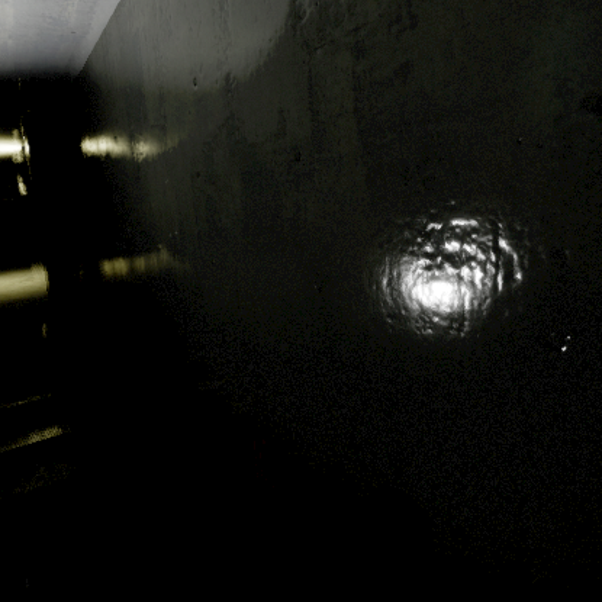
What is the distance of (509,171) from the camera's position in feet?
3.38

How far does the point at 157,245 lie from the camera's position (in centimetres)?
351

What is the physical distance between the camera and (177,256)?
3128 mm

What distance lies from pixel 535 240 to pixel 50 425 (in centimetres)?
568

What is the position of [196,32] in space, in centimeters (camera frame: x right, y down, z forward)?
(-54, -139, 224)

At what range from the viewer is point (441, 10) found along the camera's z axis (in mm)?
1075

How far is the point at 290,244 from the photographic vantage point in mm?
1863

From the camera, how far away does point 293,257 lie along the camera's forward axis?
186 centimetres

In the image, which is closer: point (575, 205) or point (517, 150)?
point (575, 205)

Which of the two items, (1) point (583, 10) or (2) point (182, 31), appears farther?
(2) point (182, 31)

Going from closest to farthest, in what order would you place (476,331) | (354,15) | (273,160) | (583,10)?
1. (583,10)
2. (476,331)
3. (354,15)
4. (273,160)

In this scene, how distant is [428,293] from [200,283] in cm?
181

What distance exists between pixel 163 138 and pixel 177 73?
0.52 m

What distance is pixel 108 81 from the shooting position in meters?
3.99

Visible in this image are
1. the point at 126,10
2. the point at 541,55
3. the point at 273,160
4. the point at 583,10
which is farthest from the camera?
the point at 126,10

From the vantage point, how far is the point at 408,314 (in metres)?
1.39

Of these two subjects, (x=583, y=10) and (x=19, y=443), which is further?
(x=19, y=443)

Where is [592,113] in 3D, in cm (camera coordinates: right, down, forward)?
(55, -36, 87)

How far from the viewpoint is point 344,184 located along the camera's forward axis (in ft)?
4.95

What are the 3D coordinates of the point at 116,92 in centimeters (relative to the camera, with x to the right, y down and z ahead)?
(-160, -182, 378)

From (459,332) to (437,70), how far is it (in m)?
0.67

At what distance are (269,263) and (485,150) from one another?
1147 mm

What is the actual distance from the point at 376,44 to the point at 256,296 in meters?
1.26
